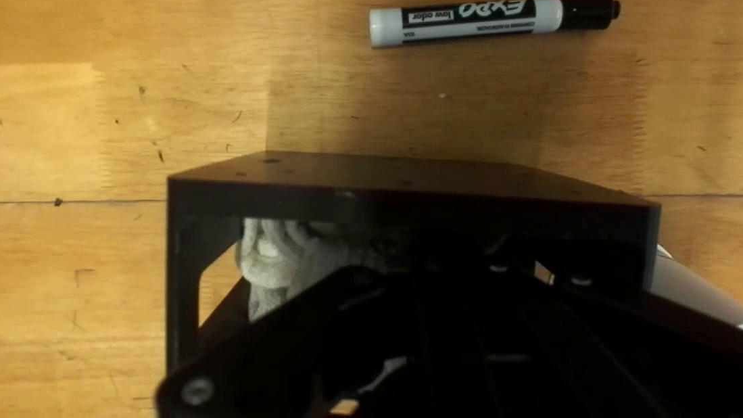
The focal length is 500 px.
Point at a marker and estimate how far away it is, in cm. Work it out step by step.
Position in the image: (541, 14)
Endpoints: (370, 28), (619, 9)
Span in pixels = sqrt((619 - 370)^2 + (28 - 9)^2) = 250 px
True span: about 11.8 cm
Depth = focal length * true span / span in pixels = 500 * 11.8 / 250 = 23.6 cm
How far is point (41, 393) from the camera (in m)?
0.29
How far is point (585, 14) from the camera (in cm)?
23.5
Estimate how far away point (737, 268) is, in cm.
25.8
